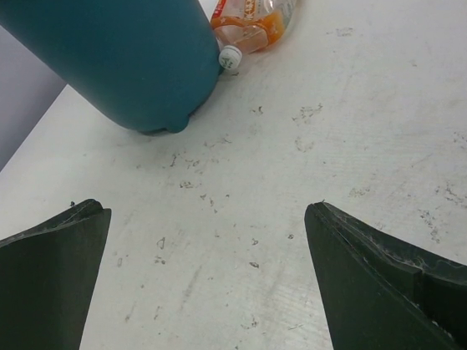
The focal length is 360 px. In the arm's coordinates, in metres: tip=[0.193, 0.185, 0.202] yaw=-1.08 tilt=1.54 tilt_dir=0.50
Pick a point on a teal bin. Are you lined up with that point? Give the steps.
Teal bin: at (108, 19)
Spot straight below the gripper: (324, 324)
Gap right in the image ≈ -0.129 m
Gap up in the image ≈ 0.275 m
Image right, in the arm's axes = (cos(yaw), sin(yaw)) = (cos(-1.08), sin(-1.08)) = (0.471, -0.882)
Image up, in the arm's axes = (-sin(yaw), cos(yaw)) = (0.882, 0.471)
Move = gap right · image right + gap up · image up = -0.129 · (0.471, -0.882) + 0.275 · (0.882, 0.471) = (0.182, 0.243) m
New position = tip + move = (0.193, 0.185) + (0.182, 0.243) = (0.375, 0.428) m
Length of the move = √(0.182² + 0.243²) = 0.304 m
Lined up (within 0.02 m)? 0.304 ≥ 0.02, so no
